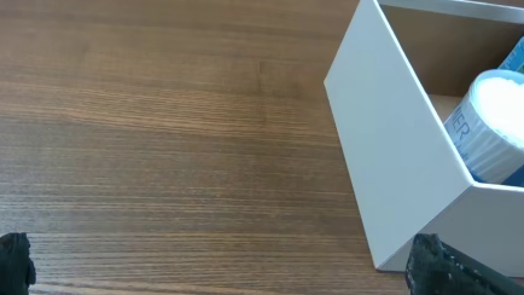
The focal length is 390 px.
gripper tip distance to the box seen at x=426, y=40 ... 31.7 cm
